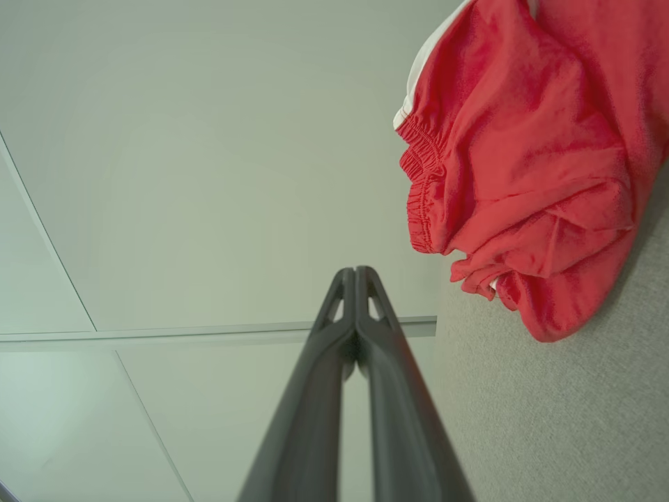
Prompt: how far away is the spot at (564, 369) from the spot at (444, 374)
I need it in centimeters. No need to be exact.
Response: 20 centimeters

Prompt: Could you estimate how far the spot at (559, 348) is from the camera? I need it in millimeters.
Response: 172 millimeters

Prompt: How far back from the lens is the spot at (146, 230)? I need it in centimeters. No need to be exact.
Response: 53 centimeters

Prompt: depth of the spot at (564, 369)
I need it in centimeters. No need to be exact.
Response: 17 centimeters

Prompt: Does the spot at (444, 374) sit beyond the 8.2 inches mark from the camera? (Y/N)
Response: Y

